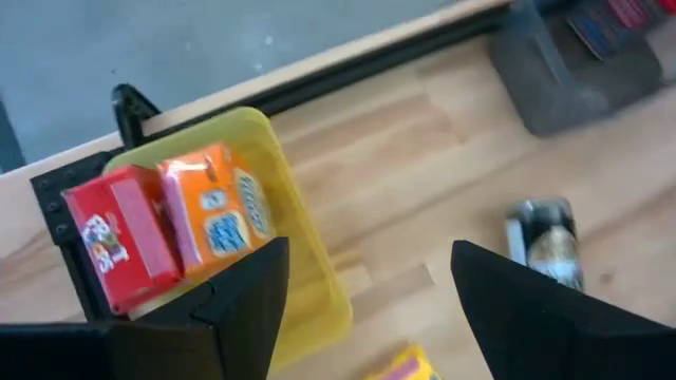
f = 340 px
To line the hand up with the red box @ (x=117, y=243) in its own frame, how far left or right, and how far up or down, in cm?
left: 12.9 cm and down: 3.1 cm
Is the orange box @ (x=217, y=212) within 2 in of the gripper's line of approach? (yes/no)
no
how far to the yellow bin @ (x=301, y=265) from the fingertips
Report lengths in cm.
about 20.9 cm
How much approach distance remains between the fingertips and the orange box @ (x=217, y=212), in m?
about 0.072 m
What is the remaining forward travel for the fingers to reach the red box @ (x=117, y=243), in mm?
about 64 mm
